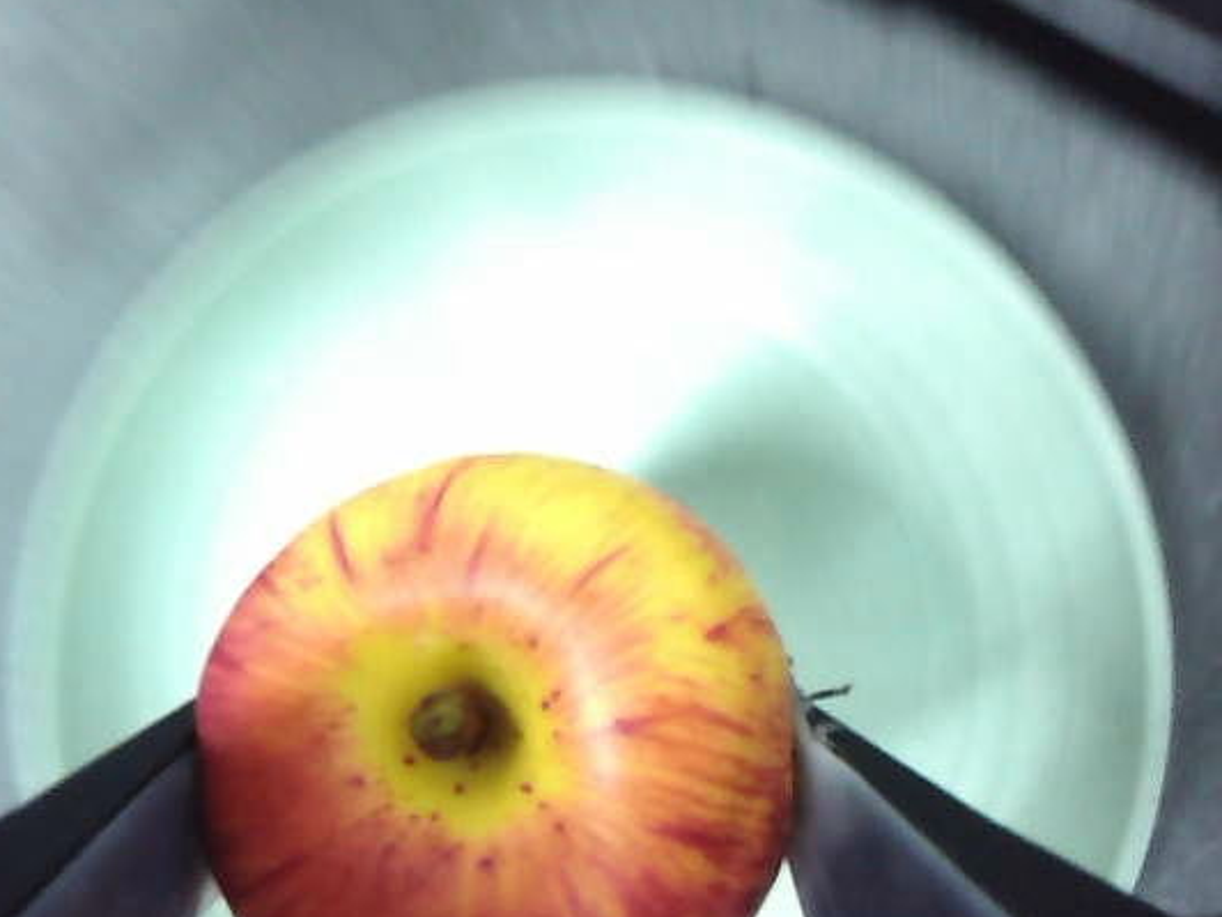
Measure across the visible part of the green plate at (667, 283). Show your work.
Real size: about 22.0 cm
Edge pixels: (73, 414), (1146, 507)
Size in pixels = sqrt((1146 - 73)^2 + (507 - 414)^2) = 1077 px
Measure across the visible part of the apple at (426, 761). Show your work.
Real size: about 6.4 cm
Edge pixels: (202, 785), (791, 722)
Size in pixels = sqrt((791 - 202)^2 + (785 - 722)^2) = 592 px
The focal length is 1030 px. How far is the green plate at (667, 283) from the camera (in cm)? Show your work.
Depth = focal length * real size / size in pixels = 1030 * 22.0 / 1077 = 21.0 cm
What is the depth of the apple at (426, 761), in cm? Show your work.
Depth = focal length * real size / size in pixels = 1030 * 6.4 / 592 = 11.1 cm
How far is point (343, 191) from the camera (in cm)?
20.9
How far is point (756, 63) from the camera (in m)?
0.21
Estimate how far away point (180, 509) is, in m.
0.21
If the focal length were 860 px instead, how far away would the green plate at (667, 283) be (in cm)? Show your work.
Depth = focal length * real size / size in pixels = 860 * 22.0 / 1077 = 17.6 cm
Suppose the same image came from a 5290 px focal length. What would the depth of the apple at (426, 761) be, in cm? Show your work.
Depth = focal length * real size / size in pixels = 5290 * 6.4 / 592 = 57.2 cm
